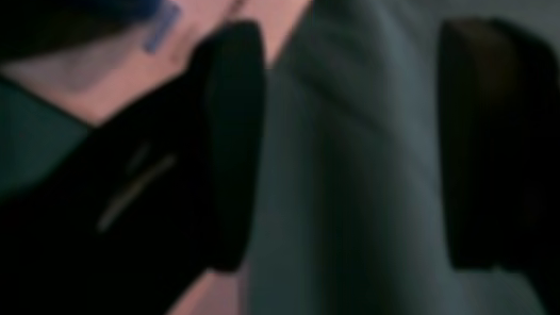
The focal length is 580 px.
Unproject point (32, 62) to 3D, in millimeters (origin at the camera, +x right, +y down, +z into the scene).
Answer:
(-70, -28, 176)

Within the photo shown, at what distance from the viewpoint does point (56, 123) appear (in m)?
0.177

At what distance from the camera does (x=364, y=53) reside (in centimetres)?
19.0

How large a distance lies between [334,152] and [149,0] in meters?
0.071

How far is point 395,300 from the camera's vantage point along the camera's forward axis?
0.179 metres

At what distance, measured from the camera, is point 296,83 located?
18.6 cm

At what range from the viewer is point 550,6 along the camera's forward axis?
0.204 metres

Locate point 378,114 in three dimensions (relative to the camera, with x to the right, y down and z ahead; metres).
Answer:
(0.033, -0.014, 0.187)

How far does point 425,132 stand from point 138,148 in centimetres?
12.6

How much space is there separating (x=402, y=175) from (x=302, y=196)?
33 millimetres

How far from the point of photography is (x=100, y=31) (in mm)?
180

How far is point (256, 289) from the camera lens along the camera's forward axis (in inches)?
6.91

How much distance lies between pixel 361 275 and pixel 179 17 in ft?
0.320

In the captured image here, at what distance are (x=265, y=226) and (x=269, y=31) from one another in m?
0.062

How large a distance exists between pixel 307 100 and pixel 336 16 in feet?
0.102

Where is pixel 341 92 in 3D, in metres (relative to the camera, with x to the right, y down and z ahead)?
(0.020, -0.021, 0.187)

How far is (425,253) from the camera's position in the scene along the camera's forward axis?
182 millimetres

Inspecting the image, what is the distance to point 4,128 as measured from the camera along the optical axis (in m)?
0.175
